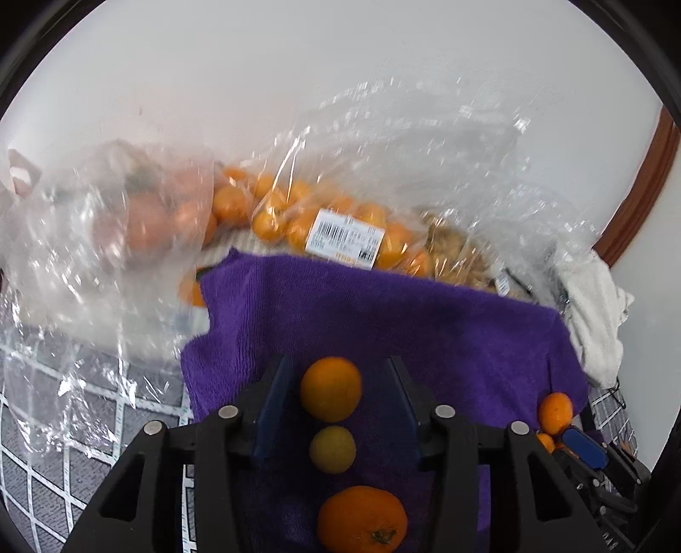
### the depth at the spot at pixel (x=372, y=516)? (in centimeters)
8.0 centimeters

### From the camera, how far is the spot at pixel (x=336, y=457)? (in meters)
0.108 meters

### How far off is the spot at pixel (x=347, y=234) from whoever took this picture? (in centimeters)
20.8 centimeters

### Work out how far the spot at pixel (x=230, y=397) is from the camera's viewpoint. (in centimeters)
9.9 centimeters

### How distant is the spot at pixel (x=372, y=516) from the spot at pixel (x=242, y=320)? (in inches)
4.4 inches

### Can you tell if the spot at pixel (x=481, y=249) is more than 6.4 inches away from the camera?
Yep

